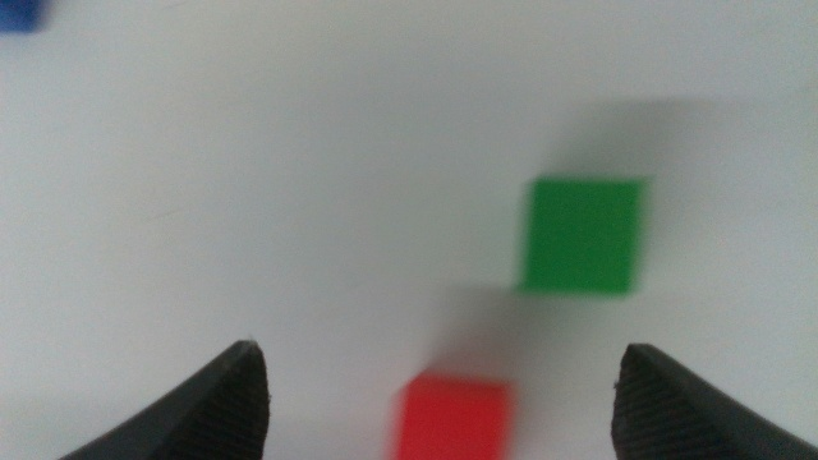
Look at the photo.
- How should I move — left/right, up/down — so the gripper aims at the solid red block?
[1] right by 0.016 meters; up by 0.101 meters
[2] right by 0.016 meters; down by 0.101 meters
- 2
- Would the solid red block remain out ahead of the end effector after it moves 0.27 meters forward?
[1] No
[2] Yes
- 1
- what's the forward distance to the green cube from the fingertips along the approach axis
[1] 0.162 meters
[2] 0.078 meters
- 1
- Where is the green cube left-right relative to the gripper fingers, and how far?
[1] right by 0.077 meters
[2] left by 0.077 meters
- 1
